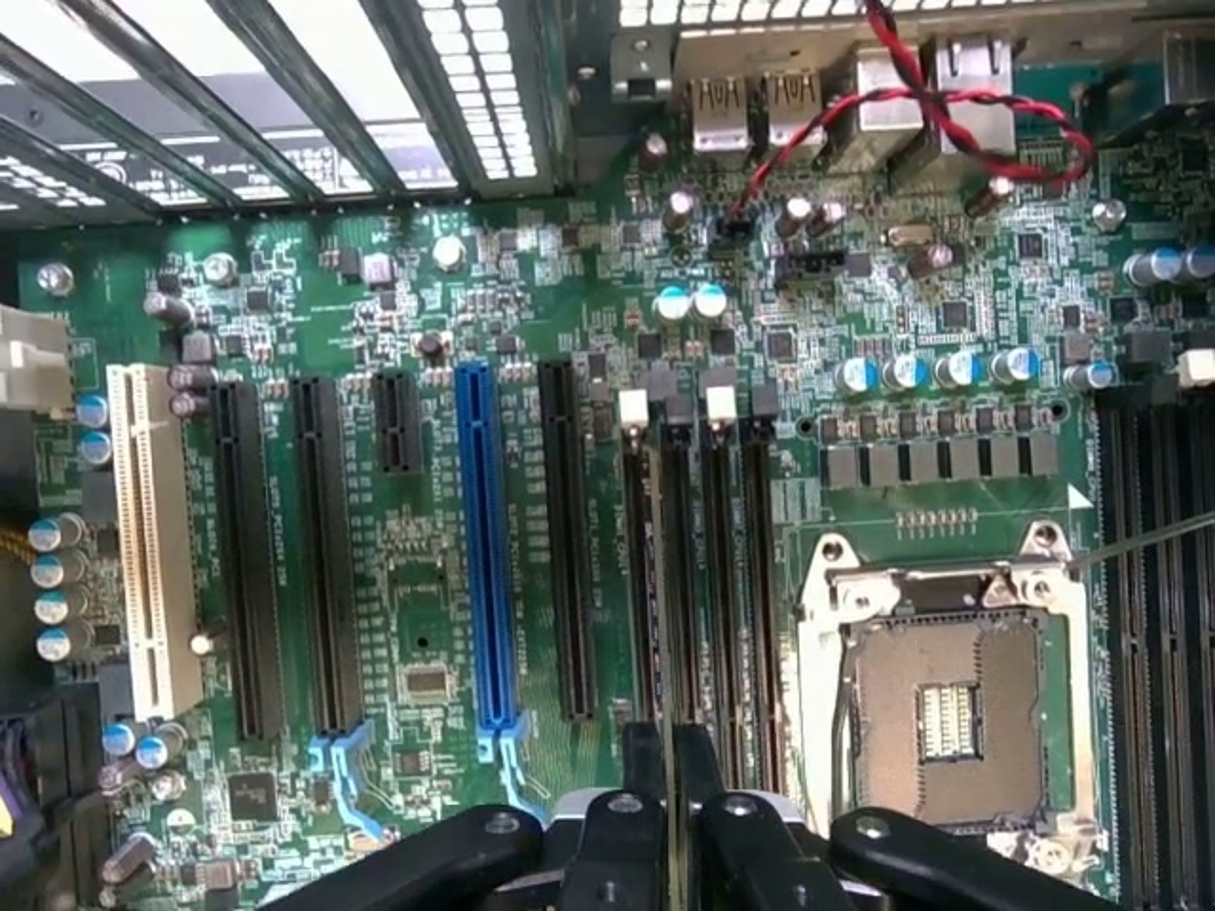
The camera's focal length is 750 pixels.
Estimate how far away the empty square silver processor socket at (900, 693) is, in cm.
19.9
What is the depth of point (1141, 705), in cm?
19.5
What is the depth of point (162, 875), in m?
0.194
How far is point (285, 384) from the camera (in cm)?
19.1
